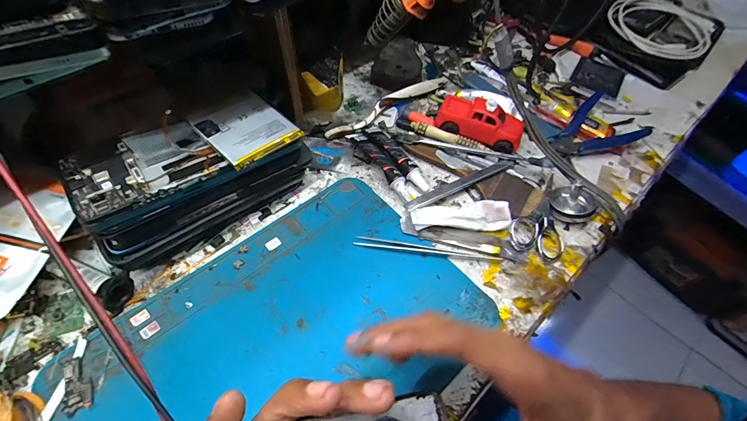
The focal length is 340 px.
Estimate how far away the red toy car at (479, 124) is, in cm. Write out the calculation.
Opposite edges: (440, 105), (521, 137)
Real size across the view ~ 9.6 cm
Size in the image = sqrt((521 - 440)**2 + (137 - 105)**2) = 87 px
Distance = focal length * real size / size in the image = 340 * 9.6 / 87 = 37.5 cm
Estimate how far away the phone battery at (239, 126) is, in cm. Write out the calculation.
Opposite edges: (188, 117), (304, 134)
Real size across the view ~ 9.5 cm
Size in the image = sqrt((304 - 188)**2 + (134 - 117)**2) = 117 px
Distance = focal length * real size / size in the image = 340 * 9.5 / 117 = 27.6 cm
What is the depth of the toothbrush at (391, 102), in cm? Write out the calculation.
Opposite edges: (326, 138), (443, 77)
Real size across the view ~ 15.6 cm
Size in the image = sqrt((443 - 326)**2 + (138 - 77)**2) = 132 px
Distance = focal length * real size / size in the image = 340 * 15.6 / 132 = 40.2 cm
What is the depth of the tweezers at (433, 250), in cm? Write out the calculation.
Opposite edges: (355, 238), (513, 260)
Real size across the view ~ 14.3 cm
Size in the image = sqrt((513 - 355)**2 + (260 - 238)**2) = 160 px
Distance = focal length * real size / size in the image = 340 * 14.3 / 160 = 30.4 cm
